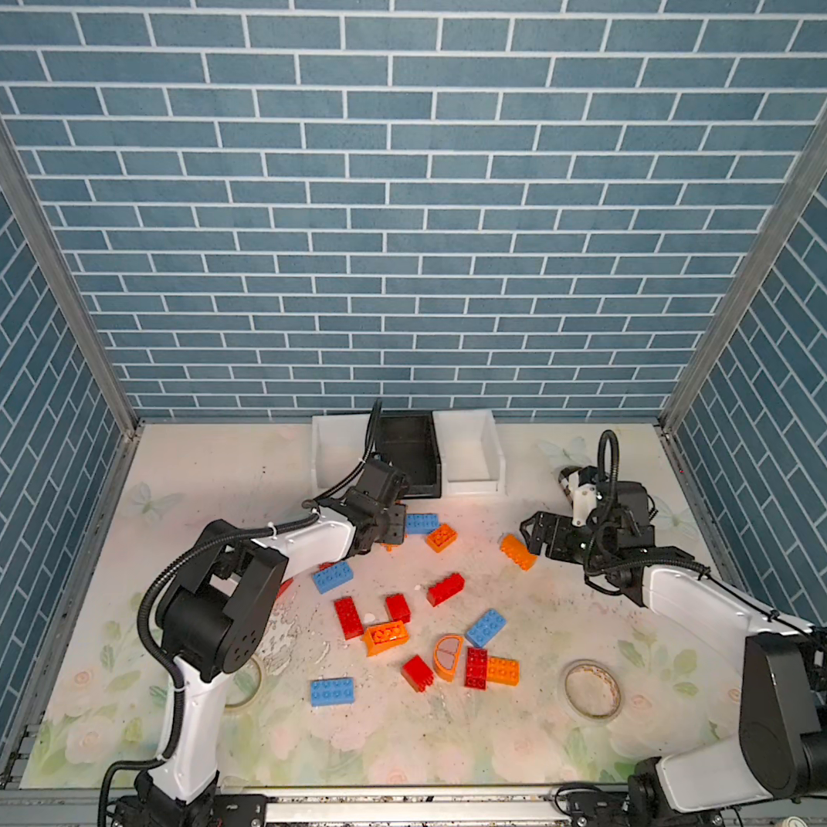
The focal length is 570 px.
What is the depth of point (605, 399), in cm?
123.0
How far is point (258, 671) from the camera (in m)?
0.879
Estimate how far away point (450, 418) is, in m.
1.145
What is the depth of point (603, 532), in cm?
73.5
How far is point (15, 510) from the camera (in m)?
0.881
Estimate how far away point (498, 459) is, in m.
1.077
